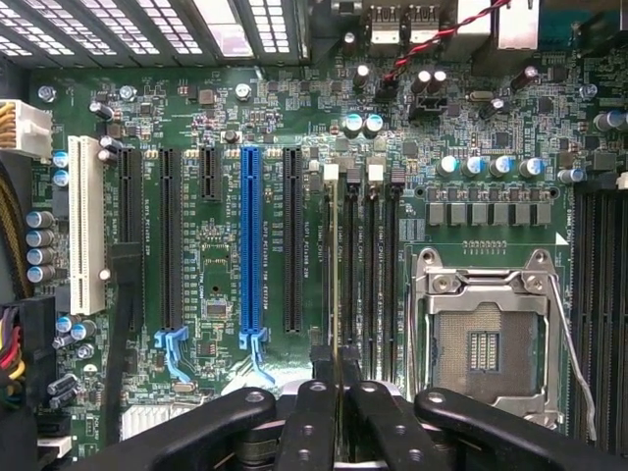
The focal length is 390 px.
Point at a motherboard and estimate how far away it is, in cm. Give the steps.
Pixel: (304, 211)
Opposite edges: (43, 265), (572, 236)
Size in the image = √((572 − 43)² + (265 − 236)²) = 530 px
Real size ≈ 26.8 cm
Depth = focal length × real size / size in the image = 390 × 26.8 / 530 = 19.7 cm
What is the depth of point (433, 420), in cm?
9.6
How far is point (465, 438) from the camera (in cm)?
9.4
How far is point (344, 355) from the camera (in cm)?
14.6
